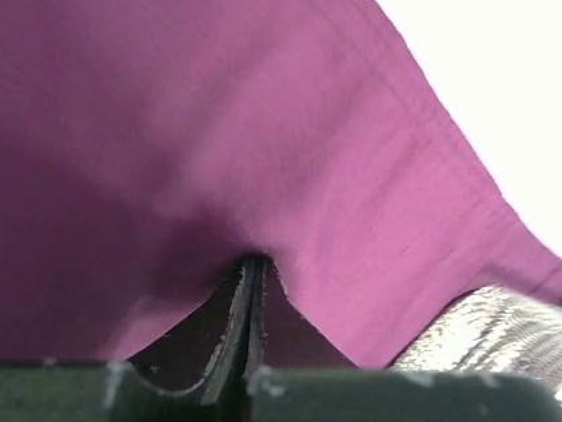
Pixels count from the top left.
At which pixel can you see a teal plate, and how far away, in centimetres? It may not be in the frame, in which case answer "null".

null

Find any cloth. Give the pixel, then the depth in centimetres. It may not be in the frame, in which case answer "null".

<119, 80>, 8.9 cm

